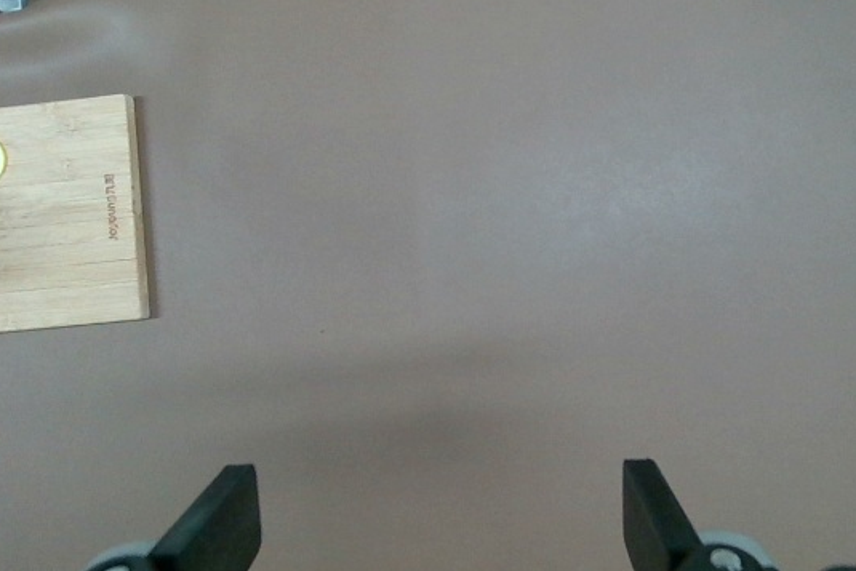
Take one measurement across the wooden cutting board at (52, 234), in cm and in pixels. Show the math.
Physical span ≈ 23.7 cm
Edge pixels: (44, 104), (59, 325)
Apparent span = √((59 − 44)² + (325 − 104)²) = 222 px
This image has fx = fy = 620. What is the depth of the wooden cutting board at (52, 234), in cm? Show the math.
Depth = focal length × physical span / apparent span = 620 × 23.7 / 222 = 66.2 cm
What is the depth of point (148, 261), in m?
0.658
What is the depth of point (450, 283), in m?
0.633
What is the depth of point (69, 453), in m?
0.658
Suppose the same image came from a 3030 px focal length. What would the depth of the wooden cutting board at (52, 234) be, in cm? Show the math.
Depth = focal length × physical span / apparent span = 3030 × 23.7 / 222 = 323.5 cm
